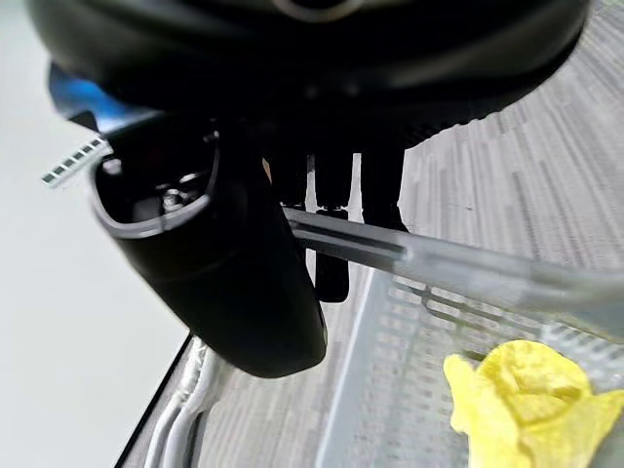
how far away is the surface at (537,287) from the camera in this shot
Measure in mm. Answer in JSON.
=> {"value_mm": 102}
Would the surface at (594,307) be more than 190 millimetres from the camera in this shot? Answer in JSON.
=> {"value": false}
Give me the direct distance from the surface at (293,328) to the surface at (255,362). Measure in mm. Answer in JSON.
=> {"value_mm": 16}
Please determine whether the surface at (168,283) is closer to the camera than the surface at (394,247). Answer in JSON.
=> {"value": true}
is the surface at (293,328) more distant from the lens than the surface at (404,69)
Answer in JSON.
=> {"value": true}
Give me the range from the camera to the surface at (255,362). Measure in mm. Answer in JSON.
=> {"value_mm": 86}
